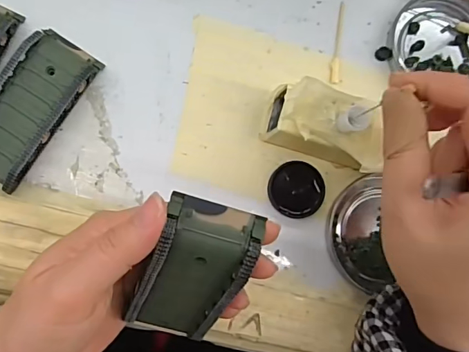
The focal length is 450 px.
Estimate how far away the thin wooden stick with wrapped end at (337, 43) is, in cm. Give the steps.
Endpoints: (340, 2), (334, 85)
Real span ≈ 5.6 cm
Apparent span = √((340 - 334)² + (85 - 2)²) = 83 px
Distance from the camera = focal length · real span / apparent span = 450 · 5.6 / 83 = 30.4 cm
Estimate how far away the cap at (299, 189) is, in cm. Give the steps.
Endpoints: (266, 189), (326, 189)
Real span ≈ 3.8 cm
Apparent span = 326 - 266 = 60 px
Distance from the camera = focal length · real span / apparent span = 450 · 3.8 / 60 = 28.5 cm
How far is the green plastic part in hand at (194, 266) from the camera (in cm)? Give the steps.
Endpoints: (225, 205), (167, 332)
Real span ≈ 6.6 cm
Apparent span = √((225 - 167)² + (332 - 205)²) = 140 px
Distance from the camera = focal length · real span / apparent span = 450 · 6.6 / 140 = 21.2 cm
